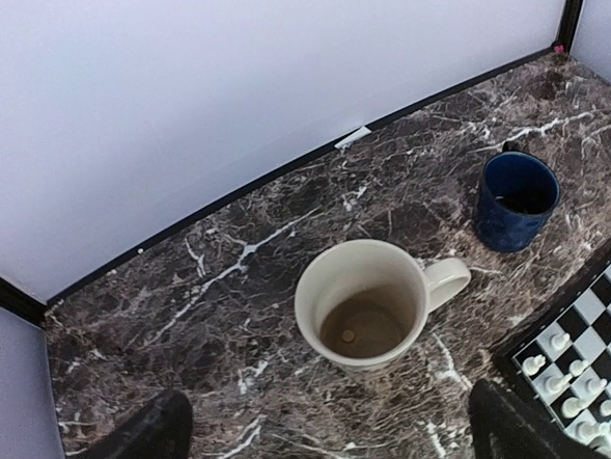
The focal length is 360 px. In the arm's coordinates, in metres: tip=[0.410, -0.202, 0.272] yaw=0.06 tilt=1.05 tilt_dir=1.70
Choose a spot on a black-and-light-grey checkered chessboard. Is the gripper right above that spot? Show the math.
Black-and-light-grey checkered chessboard: pixel (609, 312)
Spot straight below the gripper: (366, 434)
Gap right in the image ≈ 0.281 m
Gap up in the image ≈ 0.079 m
Image right, in the arm's axes = (cos(yaw), sin(yaw)) = (cos(0.06), sin(0.06)) = (0.998, 0.060)
Image up, in the arm's axes = (-sin(yaw), cos(yaw)) = (-0.060, 0.998)
Move = gap right × image right + gap up × image up = 0.281 × (0.998, 0.060) + 0.079 × (-0.060, 0.998) = (0.276, 0.096) m
Goal = tip + move = (0.410, -0.202) + (0.276, 0.096) = (0.686, -0.106) m
Distance to move = √(0.276² + 0.096²) = 0.292 m
Lined up (within 0.02 m)? 0.292 ≥ 0.02, so no
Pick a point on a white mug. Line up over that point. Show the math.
White mug: pixel (358, 266)
Spot straight below the gripper: (366, 434)
Gap right in the image ≈ 0.005 m, after correcting for the viewing angle (in raw pixels, the point is left of the landing spot)
Gap up in the image ≈ 0.126 m
Image right, in the arm's axes = (cos(yaw), sin(yaw)) = (cos(0.06), sin(0.06)) = (0.998, 0.060)
Image up, in the arm's axes = (-sin(yaw), cos(yaw)) = (-0.060, 0.998)
Move = gap right × image right + gap up × image up = 0.005 × (0.998, 0.060) + 0.126 × (-0.060, 0.998) = (-0.003, 0.126) m
Goal = tip + move = (0.410, -0.202) + (-0.003, 0.126) = (0.407, -0.076) m
Distance to move = √((-0.003)² + 0.126²) = 0.126 m
Lined up before the move (within 0.02 m)? 0.126 ≥ 0.02, so no
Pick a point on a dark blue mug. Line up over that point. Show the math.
Dark blue mug: pixel (520, 188)
Spot straight below the gripper: (366, 434)
Gap right in the image ≈ 0.205 m
Gap up in the image ≈ 0.241 m
Image right, in the arm's axes = (cos(yaw), sin(yaw)) = (cos(0.06), sin(0.06)) = (0.998, 0.060)
Image up, in the arm's axes = (-sin(yaw), cos(yaw)) = (-0.060, 0.998)
Move = gap right × image right + gap up × image up = 0.205 × (0.998, 0.060) + 0.241 × (-0.060, 0.998) = (0.190, 0.253) m
Goal = tip + move = (0.410, -0.202) + (0.190, 0.253) = (0.600, 0.051) m
Distance to move = √(0.190² + 0.253²) = 0.316 m
Lined up before the move (within 0.02 m)? 0.316 ≥ 0.02, so no
